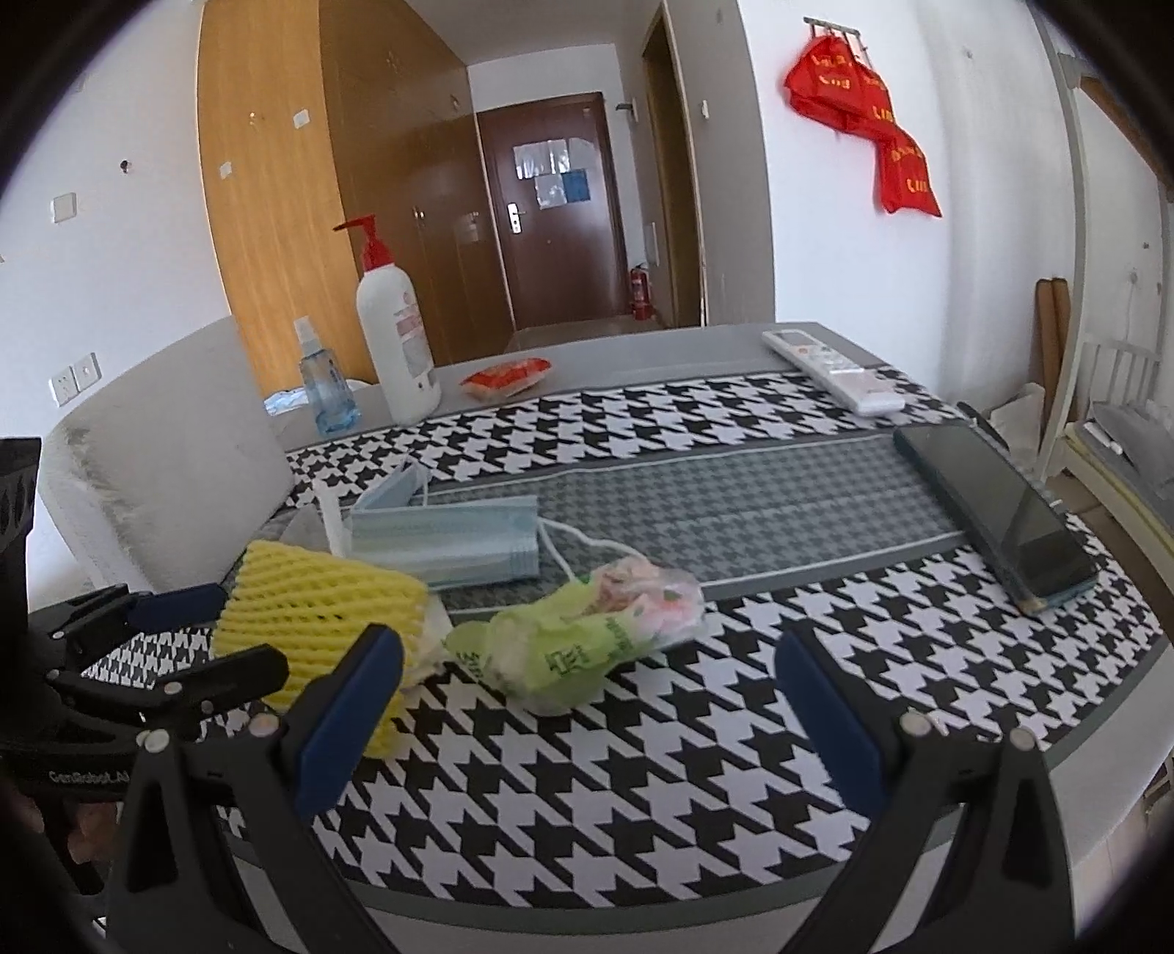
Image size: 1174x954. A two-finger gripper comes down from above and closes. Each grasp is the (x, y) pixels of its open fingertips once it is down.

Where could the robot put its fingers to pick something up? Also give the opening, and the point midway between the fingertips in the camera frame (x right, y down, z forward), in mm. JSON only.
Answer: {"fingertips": [[549, 583], [631, 740]], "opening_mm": 81, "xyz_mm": [-1, 57, 161]}

